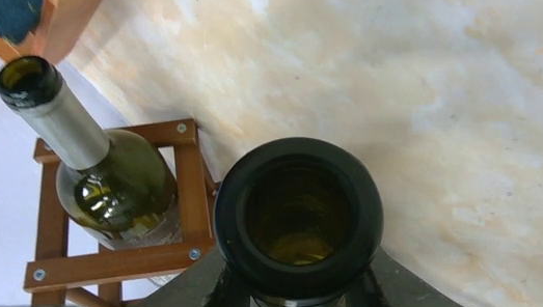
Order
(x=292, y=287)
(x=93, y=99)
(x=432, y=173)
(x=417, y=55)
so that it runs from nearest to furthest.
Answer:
(x=292, y=287)
(x=417, y=55)
(x=432, y=173)
(x=93, y=99)

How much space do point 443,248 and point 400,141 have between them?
9.3cm

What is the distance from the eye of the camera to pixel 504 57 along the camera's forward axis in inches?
5.36

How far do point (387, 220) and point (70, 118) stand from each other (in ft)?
0.64

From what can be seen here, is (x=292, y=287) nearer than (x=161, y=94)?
Yes

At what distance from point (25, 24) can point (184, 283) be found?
0.20 m

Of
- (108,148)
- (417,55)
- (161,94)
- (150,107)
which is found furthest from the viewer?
(150,107)

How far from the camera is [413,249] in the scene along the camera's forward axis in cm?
29.1

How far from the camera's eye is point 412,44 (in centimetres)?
15.7

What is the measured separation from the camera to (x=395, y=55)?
0.17 meters

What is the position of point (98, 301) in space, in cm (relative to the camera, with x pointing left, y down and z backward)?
(13.1, 11.2, -34.2)

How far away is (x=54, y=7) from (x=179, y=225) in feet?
0.56

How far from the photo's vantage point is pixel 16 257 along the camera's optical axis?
45.0 centimetres

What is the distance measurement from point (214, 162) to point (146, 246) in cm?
11.9

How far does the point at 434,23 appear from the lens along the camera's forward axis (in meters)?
0.14

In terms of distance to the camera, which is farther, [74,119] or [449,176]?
[74,119]

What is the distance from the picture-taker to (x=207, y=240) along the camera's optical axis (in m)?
0.31

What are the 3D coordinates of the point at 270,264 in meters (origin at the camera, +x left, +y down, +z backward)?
(0.000, 0.022, -0.088)

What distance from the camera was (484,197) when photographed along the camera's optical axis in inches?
7.76

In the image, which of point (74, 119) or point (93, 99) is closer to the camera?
point (74, 119)

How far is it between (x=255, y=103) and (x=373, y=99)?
0.09 metres

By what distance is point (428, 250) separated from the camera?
278 mm

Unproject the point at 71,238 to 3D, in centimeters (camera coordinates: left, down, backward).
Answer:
(20.6, 8.8, -47.2)
